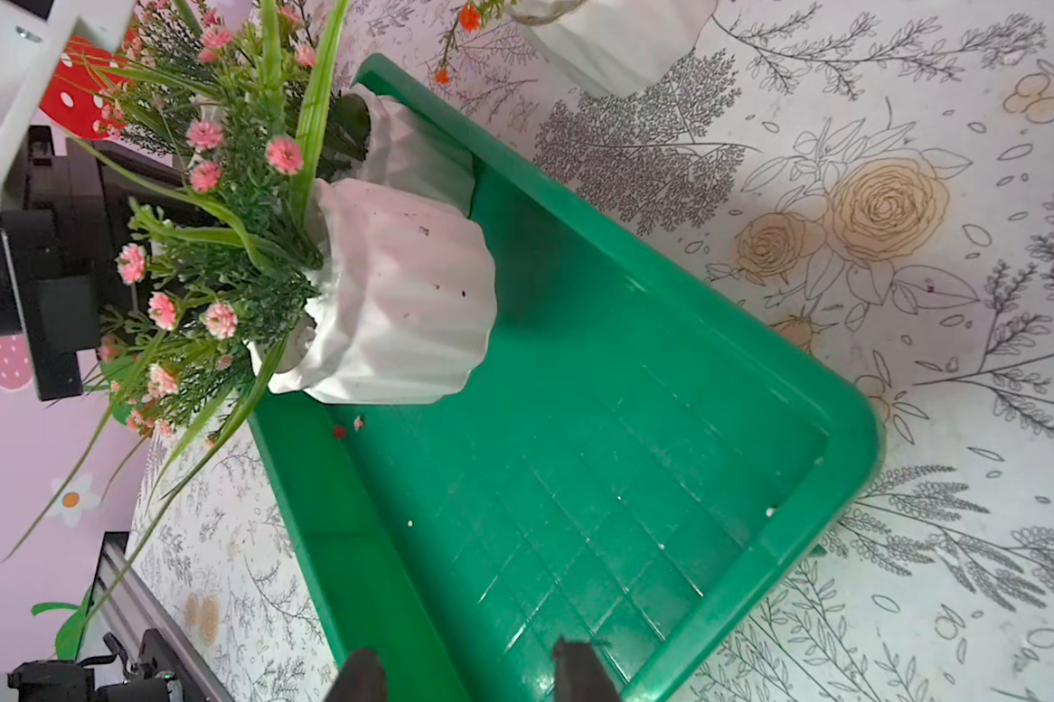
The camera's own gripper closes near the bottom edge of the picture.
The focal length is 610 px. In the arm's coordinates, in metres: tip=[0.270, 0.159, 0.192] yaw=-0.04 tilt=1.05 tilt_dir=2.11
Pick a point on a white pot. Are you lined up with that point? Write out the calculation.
White pot: pixel (616, 17)
Where the gripper would land if it went straight down: (818, 626)
Offset right in the picture ≈ -0.026 m
Offset up in the picture ≈ 0.238 m
Picture right, in the arm's axes = (cos(yaw), sin(yaw)) = (cos(-0.04), sin(-0.04)) = (0.999, -0.040)
Picture up, in the arm's axes = (-sin(yaw), cos(yaw)) = (0.040, 0.999)
Move = offset right × picture right + offset up × picture up = -0.026 × (0.999, -0.040) + 0.238 × (0.040, 0.999) = (-0.016, 0.239) m
Goal = tip + move = (0.270, 0.159) + (-0.016, 0.239) = (0.254, 0.398) m
Distance to move = √((-0.016)² + 0.239²) = 0.240 m
Lined up (within 0.02 m)? 0.240 ≥ 0.02, so no
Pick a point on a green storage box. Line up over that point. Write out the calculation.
Green storage box: pixel (598, 499)
Where the gripper would land if it went straight down: (818, 626)
Offset right in the picture ≈ -0.087 m
Offset up in the picture ≈ 0.048 m
Picture right, in the arm's axes = (cos(yaw), sin(yaw)) = (cos(-0.04), sin(-0.04)) = (0.999, -0.040)
Picture up, in the arm's axes = (-sin(yaw), cos(yaw)) = (0.040, 0.999)
Move = offset right × picture right + offset up × picture up = -0.087 × (0.999, -0.040) + 0.048 × (0.040, 0.999) = (-0.085, 0.051) m
Goal = tip + move = (0.270, 0.159) + (-0.085, 0.051) = (0.185, 0.210) m
Distance to move = √((-0.085)² + 0.051²) = 0.099 m
Lined up already (within 0.02 m)? 0.099 ≥ 0.02, so no
